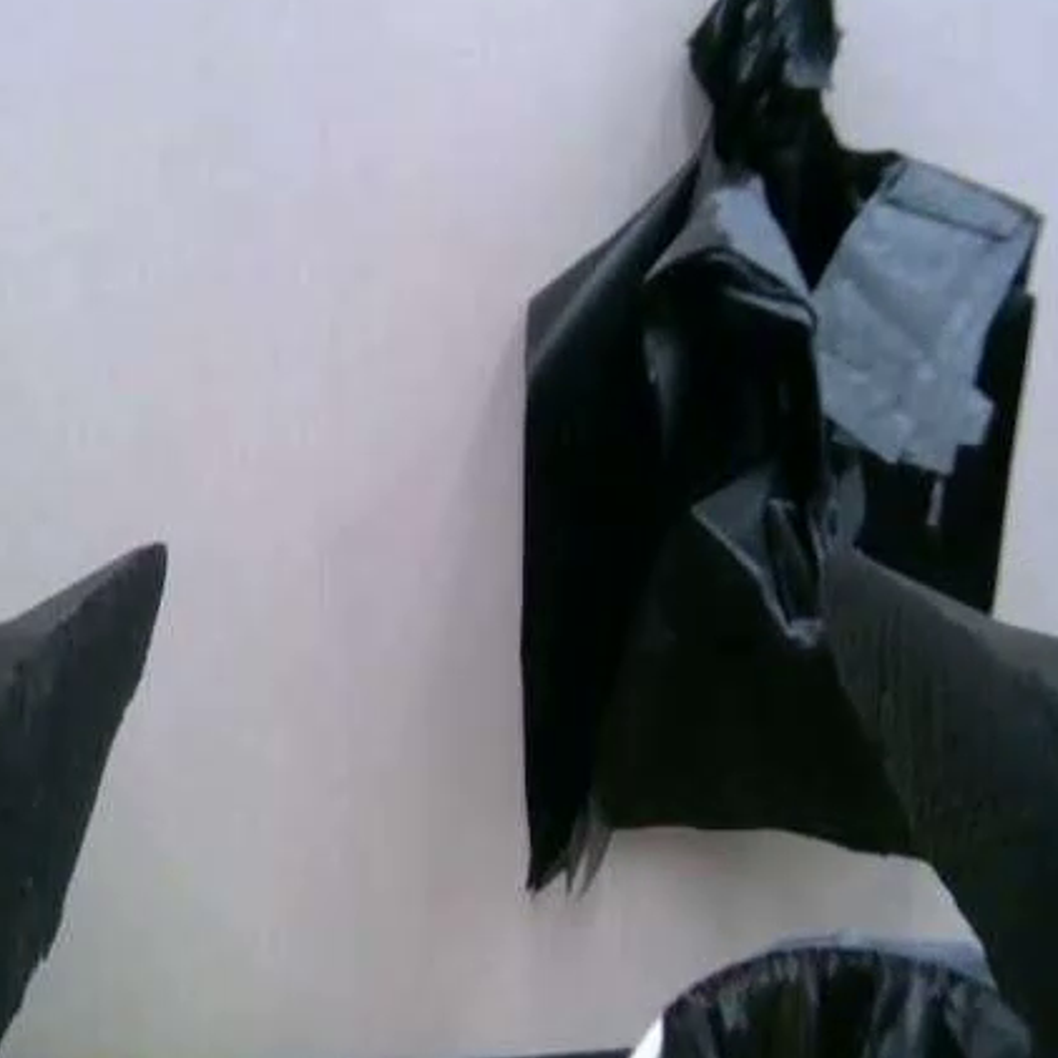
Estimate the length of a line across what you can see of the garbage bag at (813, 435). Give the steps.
Physical span ≈ 27.8 cm
Edges: (526, 412), (1012, 451)
Apparent span = √((1012 − 526)² + (451 − 412)²) = 488 px
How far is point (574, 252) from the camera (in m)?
0.503
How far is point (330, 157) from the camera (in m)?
0.484
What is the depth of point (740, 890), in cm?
61.1
